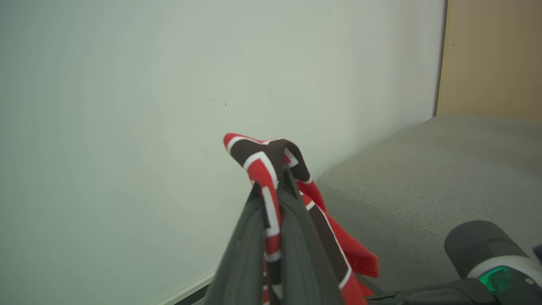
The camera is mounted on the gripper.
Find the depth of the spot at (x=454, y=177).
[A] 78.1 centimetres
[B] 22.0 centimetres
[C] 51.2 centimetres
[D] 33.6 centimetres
[C] 51.2 centimetres
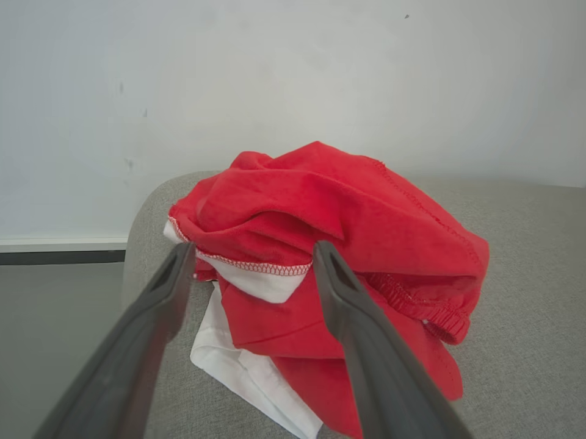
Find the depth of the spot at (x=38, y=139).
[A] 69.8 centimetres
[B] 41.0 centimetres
[B] 41.0 centimetres
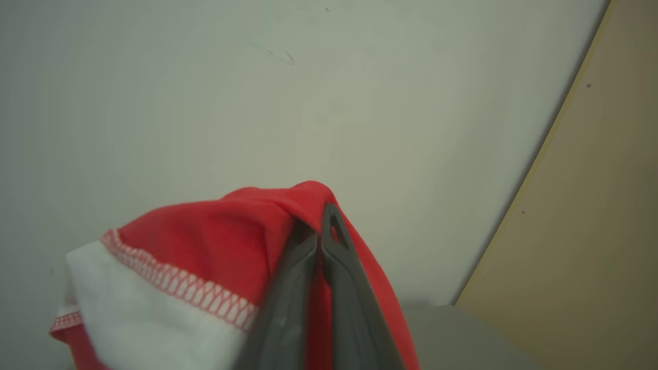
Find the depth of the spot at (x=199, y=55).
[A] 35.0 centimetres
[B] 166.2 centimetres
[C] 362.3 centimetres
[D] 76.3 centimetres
[A] 35.0 centimetres
